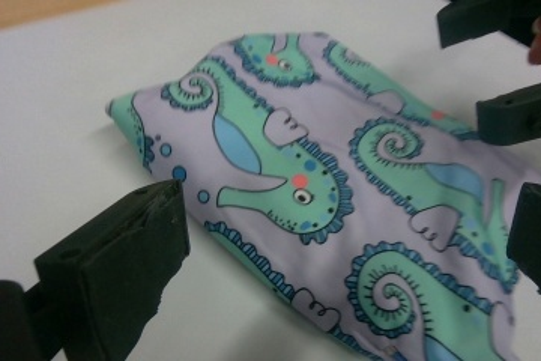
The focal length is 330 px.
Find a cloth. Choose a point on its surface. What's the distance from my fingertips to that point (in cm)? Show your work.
Where the fingertips would meet: pixel (344, 202), depth: about 11.4 cm
Cloth: pixel (337, 187), depth: about 16.0 cm
Ahead = object depth - fingertip depth = 16.0 - 11.4 = 4.6 cm
Right of the fingertips: about 0.0 cm
Down from the fingertips: about -0.4 cm
Straight-line distance = sqrt(ahead^2 + right^2 + down^2) = sqrt(4.6^2 + 0.0^2 + (-0.4)^2) = 4.6 cm
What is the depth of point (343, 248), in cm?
14.4
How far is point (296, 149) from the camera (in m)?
0.169
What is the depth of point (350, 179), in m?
0.164
